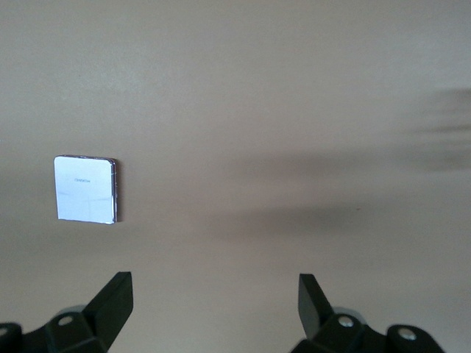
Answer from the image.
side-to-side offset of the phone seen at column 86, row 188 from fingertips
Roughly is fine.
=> Left: 178 mm.
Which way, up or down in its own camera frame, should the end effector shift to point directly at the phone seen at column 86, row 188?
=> Up.
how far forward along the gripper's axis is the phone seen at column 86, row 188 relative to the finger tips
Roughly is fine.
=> 201 mm.
